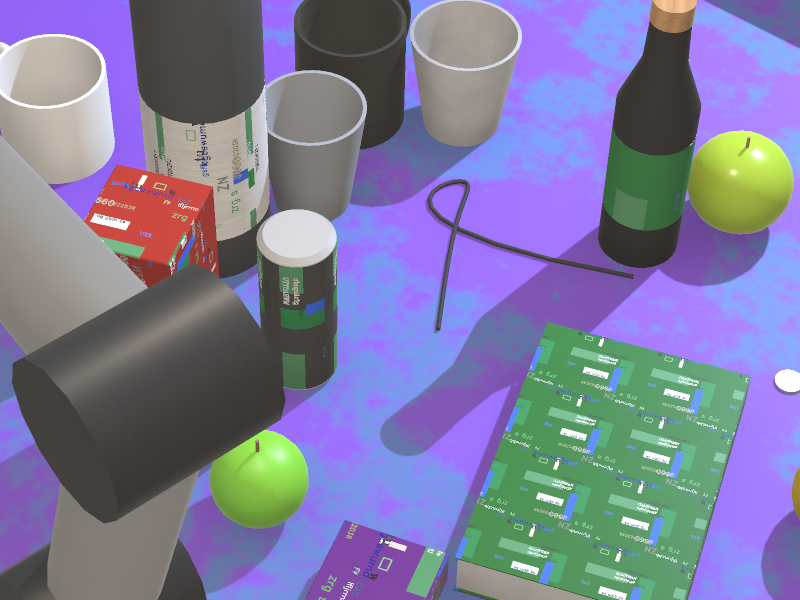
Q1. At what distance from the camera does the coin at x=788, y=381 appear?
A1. Approximately 140 centimeters.

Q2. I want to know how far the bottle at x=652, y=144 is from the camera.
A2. Approximately 138 centimeters.

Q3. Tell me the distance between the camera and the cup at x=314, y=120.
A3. Approximately 150 centimeters.

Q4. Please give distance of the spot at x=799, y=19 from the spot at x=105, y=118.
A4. Approximately 59 centimeters.

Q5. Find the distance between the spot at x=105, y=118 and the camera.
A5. Approximately 151 centimeters.

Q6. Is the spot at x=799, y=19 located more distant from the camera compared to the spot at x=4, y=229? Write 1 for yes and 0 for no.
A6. 1

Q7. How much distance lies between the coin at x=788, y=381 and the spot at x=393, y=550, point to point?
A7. Approximately 33 centimeters.

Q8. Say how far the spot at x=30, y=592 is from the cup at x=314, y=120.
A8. Approximately 56 centimeters.

